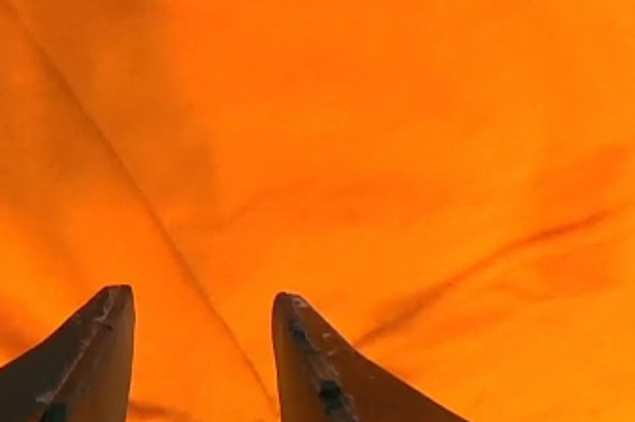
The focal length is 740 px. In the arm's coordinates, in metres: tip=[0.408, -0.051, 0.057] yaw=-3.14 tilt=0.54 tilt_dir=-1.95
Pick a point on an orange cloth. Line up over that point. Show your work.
Orange cloth: at (428, 48)
Where the gripper would land: (172, 243)
Error right in the image ~ 0.061 m
Error up in the image ~ 0.047 m
Image right, in the arm's axes = (cos(yaw), sin(yaw)) = (cos(-3.14), sin(-3.14)) = (-1.000, -0.002)
Image up, in the arm's axes = (-sin(yaw), cos(yaw)) = (0.002, -1.000)
Move = error right * image right + error up * image up = 0.061 * (-1.000, -0.002) + 0.047 * (0.002, -1.000) = (-0.061, -0.047) m
New position = tip + move = (0.408, -0.051) + (-0.061, -0.047) = (0.347, -0.098) m
Length of the move = sqrt((-0.061)**2 + (-0.047)**2) = 0.077 m
Already lined up (within 0.02 m)? 0.077 >= 0.02, so no
